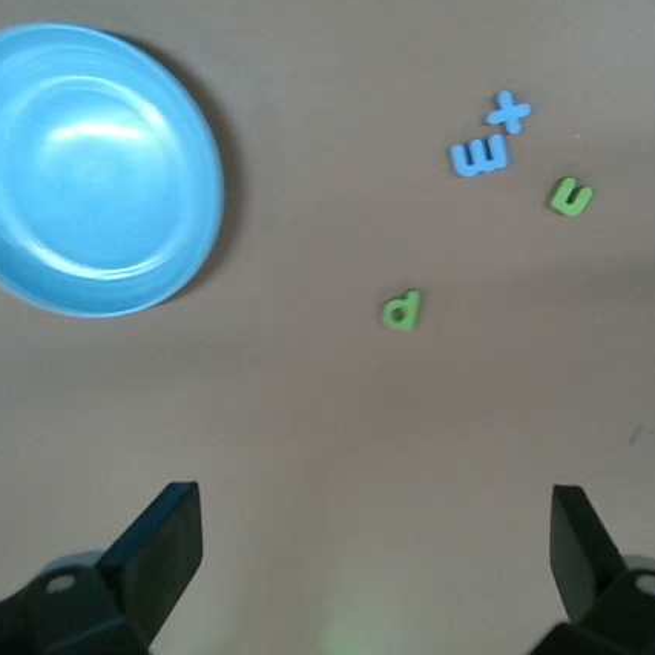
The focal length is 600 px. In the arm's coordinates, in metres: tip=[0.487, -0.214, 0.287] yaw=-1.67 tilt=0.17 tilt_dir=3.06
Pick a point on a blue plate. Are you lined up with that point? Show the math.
Blue plate: pixel (72, 163)
Spot straight below the gripper: (397, 274)
Gap right in the picture: about -0.228 m
Gap up in the picture: about 0.088 m
Picture right, in the arm's axes = (cos(yaw), sin(yaw)) = (cos(-1.67), sin(-1.67)) = (-0.099, -0.995)
Picture up, in the arm's axes = (-sin(yaw), cos(yaw)) = (0.995, -0.099)
Move = gap right * picture right + gap up * picture up = -0.228 * (-0.099, -0.995) + 0.088 * (0.995, -0.099) = (0.110, 0.218) m
Target = tip + move = (0.487, -0.214) + (0.110, 0.218) = (0.597, 0.004) m
Length of the move = sqrt(0.110^2 + 0.218^2) = 0.244 m
Lined up (within 0.02 m)? 0.244 >= 0.02, so no
